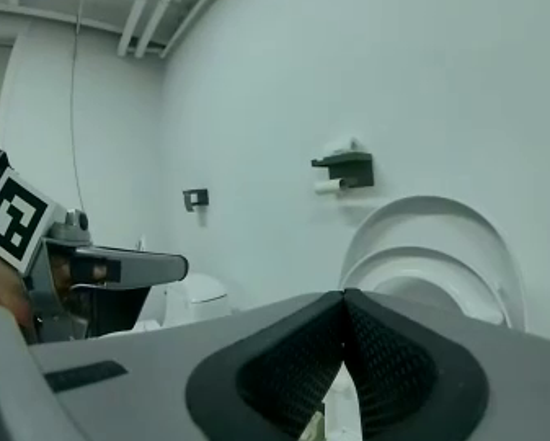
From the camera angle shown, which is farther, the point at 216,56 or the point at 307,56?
the point at 216,56

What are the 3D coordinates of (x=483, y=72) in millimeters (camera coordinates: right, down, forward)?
(481, -339, 377)

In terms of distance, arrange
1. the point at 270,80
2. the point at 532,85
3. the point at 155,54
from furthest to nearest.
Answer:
the point at 155,54 > the point at 270,80 > the point at 532,85

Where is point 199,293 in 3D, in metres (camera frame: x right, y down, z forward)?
(-0.329, 0.316, 1.110)

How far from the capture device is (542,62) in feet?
0.861

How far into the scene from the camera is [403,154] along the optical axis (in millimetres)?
589

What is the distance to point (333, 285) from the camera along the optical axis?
85.7 centimetres

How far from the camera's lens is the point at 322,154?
787 mm

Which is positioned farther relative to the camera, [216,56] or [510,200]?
[216,56]

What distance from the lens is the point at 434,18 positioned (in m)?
0.432

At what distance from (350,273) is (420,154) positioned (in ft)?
1.216

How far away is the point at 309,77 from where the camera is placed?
32.46 inches

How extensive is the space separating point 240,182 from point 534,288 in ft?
3.964

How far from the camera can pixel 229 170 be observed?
4.358ft

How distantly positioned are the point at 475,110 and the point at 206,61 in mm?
1717

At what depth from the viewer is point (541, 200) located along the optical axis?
340mm

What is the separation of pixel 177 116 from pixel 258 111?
4.006ft

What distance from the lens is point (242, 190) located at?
1.242 m

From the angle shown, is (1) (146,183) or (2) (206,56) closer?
(2) (206,56)

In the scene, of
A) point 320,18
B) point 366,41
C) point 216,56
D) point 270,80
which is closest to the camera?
point 366,41

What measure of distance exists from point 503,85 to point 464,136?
15.9cm

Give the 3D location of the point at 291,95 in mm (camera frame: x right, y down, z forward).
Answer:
(48, -493, 908)

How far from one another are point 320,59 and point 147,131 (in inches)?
86.07
